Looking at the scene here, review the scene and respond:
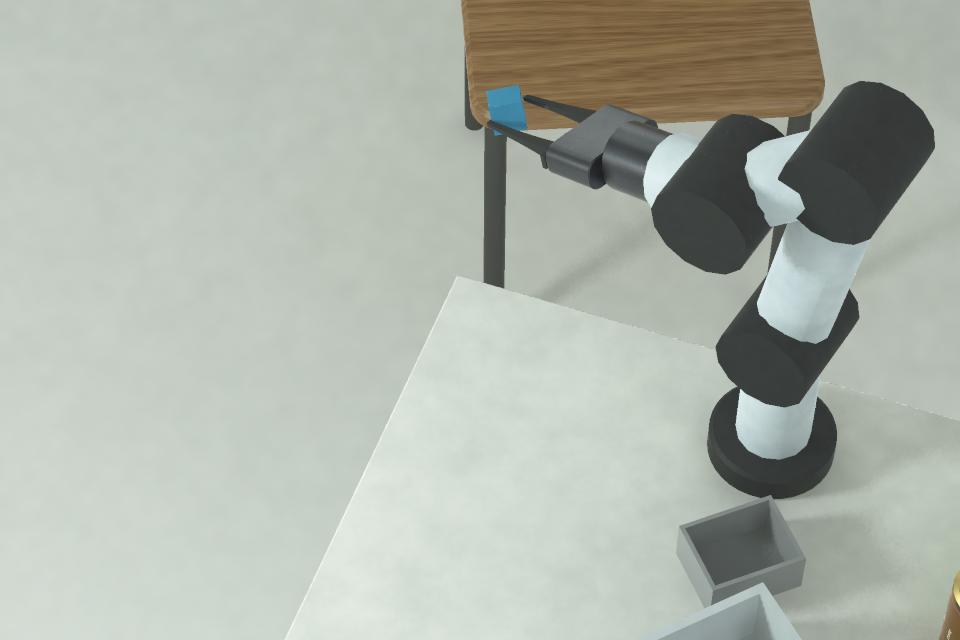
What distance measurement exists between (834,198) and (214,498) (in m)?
1.406

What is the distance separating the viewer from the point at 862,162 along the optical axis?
2.370 m

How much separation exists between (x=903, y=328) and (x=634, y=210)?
16.31 inches

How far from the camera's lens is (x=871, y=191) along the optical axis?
2.367 metres

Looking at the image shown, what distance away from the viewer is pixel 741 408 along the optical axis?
2.746m

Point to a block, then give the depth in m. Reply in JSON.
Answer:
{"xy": [507, 108], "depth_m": 2.651}

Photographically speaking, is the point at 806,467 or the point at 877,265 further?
the point at 877,265

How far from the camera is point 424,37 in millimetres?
4090

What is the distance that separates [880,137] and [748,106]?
1016 mm

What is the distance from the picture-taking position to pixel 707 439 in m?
2.809

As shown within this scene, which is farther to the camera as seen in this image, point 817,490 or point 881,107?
point 817,490

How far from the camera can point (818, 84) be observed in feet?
11.206

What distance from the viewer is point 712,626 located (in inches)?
103.48

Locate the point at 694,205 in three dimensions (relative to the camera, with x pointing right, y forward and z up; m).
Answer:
(0.188, 2.428, 0.100)

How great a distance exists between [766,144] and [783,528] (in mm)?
443

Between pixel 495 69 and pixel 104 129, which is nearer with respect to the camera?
pixel 495 69

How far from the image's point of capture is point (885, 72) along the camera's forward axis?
4050 mm

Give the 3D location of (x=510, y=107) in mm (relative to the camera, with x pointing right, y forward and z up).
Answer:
(29, 2651, 203)
